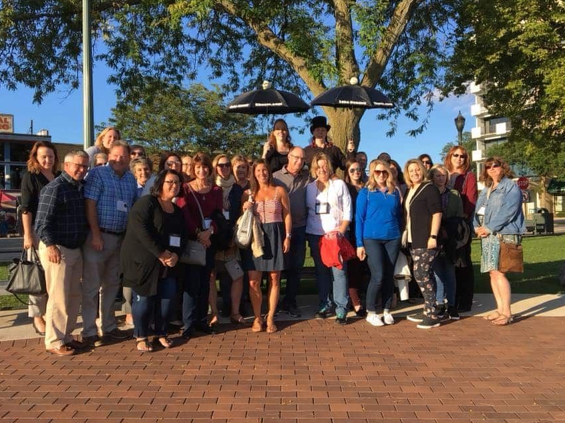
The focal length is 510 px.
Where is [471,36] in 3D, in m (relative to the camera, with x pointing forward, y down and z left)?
(14.68, -5.10, -5.49)

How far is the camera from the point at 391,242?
6.31 m

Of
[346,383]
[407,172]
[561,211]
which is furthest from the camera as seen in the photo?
[561,211]

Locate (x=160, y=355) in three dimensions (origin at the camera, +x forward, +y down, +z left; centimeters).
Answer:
(512, 145, 122)

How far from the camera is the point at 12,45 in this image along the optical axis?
40.1 ft

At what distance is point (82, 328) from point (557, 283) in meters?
7.89

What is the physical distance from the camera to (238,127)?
3125 centimetres

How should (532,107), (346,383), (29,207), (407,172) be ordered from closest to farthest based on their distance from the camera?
(346,383) < (29,207) < (407,172) < (532,107)

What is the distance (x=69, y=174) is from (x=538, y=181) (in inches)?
2132

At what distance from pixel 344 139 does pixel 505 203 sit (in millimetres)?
4655

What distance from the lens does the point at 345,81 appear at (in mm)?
10570

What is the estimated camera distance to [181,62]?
44.6 ft

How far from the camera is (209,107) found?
99.8 ft

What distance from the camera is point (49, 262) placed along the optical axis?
5081mm

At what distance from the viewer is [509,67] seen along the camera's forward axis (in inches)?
608

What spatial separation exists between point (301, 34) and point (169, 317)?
290 inches

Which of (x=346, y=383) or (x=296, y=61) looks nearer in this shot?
(x=346, y=383)

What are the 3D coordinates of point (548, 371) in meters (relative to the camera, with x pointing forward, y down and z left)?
(4.64, 1.47, -2.44)

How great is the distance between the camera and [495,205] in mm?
6361

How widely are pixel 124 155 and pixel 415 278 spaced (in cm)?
376

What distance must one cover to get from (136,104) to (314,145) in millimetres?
8090

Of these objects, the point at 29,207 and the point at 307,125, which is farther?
the point at 307,125
